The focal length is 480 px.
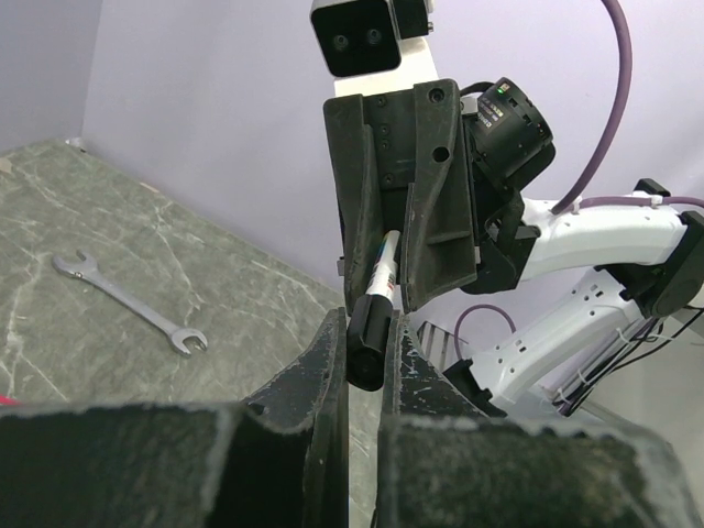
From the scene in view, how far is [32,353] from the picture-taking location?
52.4 cm

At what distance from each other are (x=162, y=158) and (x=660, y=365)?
1098 mm

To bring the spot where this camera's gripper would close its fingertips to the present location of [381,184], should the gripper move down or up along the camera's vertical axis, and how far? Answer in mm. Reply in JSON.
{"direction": "up", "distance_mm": 59}

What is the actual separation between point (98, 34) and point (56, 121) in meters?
0.158

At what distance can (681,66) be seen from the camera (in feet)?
2.048

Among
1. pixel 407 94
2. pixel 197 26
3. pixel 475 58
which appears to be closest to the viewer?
pixel 407 94

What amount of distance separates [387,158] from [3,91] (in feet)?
2.329

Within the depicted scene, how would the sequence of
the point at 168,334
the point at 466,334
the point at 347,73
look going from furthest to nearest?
the point at 466,334
the point at 168,334
the point at 347,73

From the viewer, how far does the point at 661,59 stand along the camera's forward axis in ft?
2.060

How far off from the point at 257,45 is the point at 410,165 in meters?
0.602

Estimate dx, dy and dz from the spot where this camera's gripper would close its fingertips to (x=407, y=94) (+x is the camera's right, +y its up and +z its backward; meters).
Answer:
(0.021, 0.106, -0.094)

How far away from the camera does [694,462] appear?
3.488 ft

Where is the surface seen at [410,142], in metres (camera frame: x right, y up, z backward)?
(0.031, 0.062, -0.242)

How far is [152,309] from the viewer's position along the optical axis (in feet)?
2.075

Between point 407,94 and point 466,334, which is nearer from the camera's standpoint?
point 407,94

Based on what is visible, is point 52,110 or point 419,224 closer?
point 419,224

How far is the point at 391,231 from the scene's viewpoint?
0.220 m

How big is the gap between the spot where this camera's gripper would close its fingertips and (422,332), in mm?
734

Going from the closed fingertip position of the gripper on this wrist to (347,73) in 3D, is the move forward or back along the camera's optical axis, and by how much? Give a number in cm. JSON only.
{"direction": "forward", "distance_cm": 11.4}

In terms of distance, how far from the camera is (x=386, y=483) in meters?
0.032

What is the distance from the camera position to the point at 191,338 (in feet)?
2.053

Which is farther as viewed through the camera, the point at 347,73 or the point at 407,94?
the point at 347,73

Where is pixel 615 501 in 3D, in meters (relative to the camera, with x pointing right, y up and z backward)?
(0.017, -0.016, -0.030)

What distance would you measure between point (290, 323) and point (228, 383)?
0.156 metres

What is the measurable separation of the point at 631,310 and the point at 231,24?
2.248ft

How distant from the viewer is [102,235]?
27.83 inches

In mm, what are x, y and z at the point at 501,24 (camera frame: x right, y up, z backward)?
(209, 335, -646)
